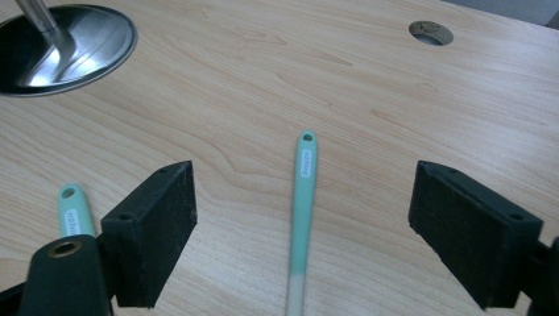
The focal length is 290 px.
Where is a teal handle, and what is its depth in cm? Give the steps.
Pixel: (74, 215)
Endpoints: (58, 211), (88, 209)
Size in the image = √((88 - 58)² + (211 - 209)²) = 30 px
Actual size ≈ 1.8 cm
Depth = focal length · actual size / size in the image = 290 · 1.8 / 30 = 17.4 cm
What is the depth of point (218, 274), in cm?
16.5
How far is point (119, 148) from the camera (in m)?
0.213
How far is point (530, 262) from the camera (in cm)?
6.3
